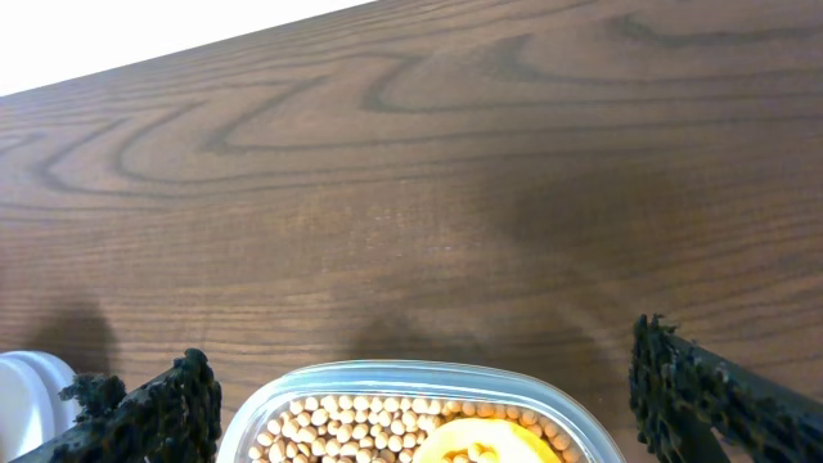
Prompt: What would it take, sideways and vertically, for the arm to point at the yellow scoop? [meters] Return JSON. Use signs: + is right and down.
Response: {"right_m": 0.024, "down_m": 0.073}

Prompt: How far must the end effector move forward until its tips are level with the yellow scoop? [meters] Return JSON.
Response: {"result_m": 0.047}

